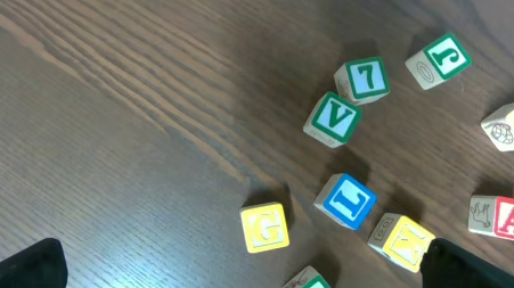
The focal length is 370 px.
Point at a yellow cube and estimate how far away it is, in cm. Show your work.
Position in the image: (262, 216)
Endpoints: (260, 205), (269, 250)
Size in the image = sqrt((269 - 260)^2 + (250 - 205)^2) = 46 px
True size: about 3.2 cm
Distance from the camera = focal length * true size / size in the image = 370 * 3.2 / 46 = 25.7 cm
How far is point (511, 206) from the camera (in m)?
0.270
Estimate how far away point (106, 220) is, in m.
0.287
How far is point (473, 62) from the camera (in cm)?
31.8
